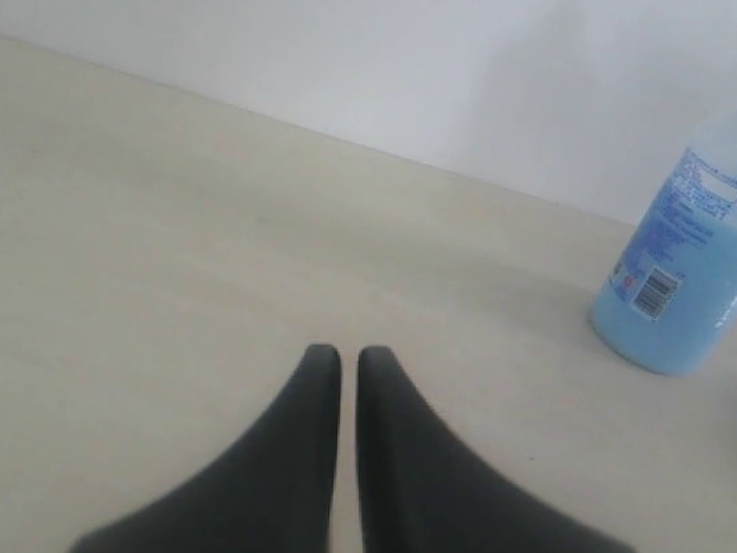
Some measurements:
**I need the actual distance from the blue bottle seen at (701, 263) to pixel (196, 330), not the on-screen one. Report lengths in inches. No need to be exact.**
13 inches

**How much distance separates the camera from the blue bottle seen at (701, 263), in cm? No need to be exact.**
44 centimeters

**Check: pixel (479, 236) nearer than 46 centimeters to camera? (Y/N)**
N

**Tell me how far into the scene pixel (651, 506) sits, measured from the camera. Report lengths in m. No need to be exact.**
0.38 meters

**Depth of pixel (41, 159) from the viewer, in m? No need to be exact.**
0.50 meters

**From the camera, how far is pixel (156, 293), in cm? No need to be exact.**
41 centimeters

